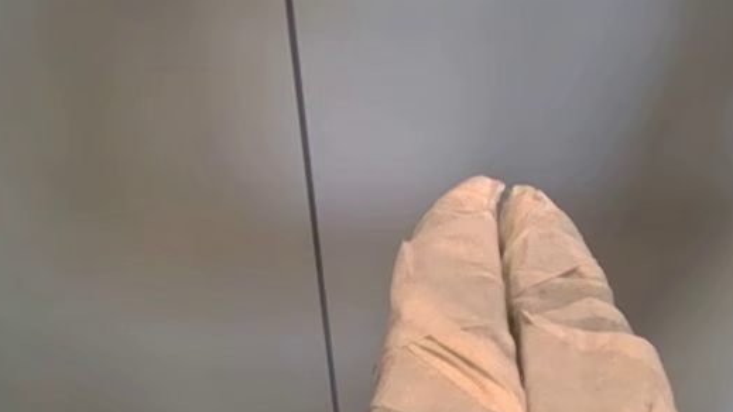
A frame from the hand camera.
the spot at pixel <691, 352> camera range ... 77.8 cm
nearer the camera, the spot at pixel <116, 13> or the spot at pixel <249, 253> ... the spot at pixel <116, 13>
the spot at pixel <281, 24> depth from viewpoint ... 56.3 cm
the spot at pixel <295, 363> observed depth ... 77.2 cm
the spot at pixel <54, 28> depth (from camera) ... 55.9 cm
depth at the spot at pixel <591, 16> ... 56.5 cm
